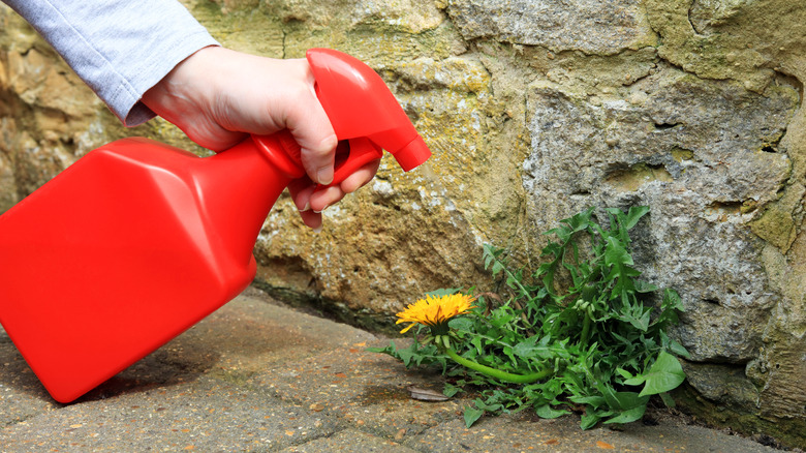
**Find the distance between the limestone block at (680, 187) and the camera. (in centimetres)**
I'd say 82.3 centimetres.

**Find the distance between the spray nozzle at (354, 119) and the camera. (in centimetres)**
I'd say 79.0 centimetres.

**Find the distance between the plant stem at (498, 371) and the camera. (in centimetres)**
I'd say 82.3 centimetres.

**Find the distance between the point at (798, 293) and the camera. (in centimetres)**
I'd say 78.3 centimetres.

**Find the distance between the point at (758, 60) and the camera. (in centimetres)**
I'd say 78.8 centimetres.

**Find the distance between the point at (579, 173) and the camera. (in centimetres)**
I'd say 87.2 centimetres.

